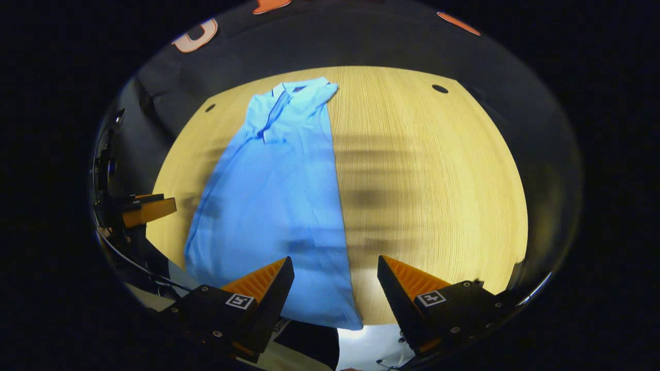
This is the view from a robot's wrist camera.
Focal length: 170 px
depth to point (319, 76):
404 mm
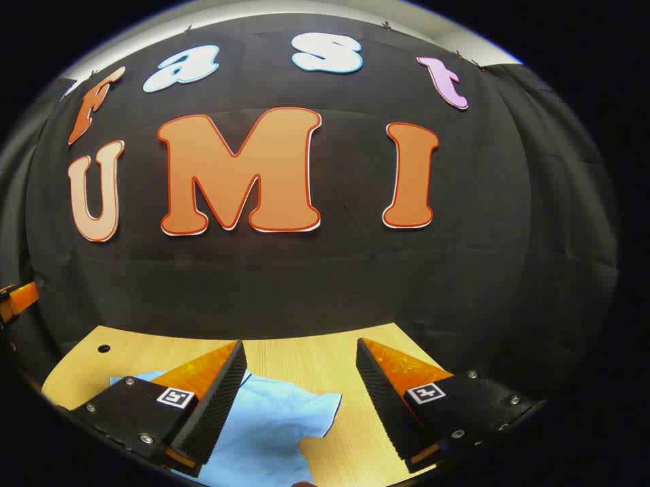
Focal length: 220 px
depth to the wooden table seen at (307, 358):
486 mm
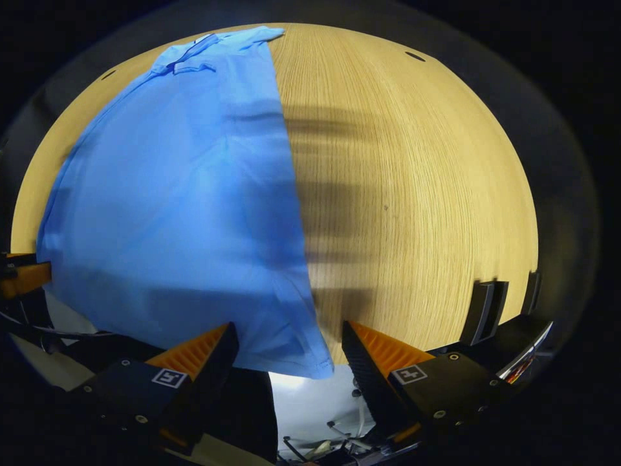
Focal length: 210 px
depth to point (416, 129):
172 mm
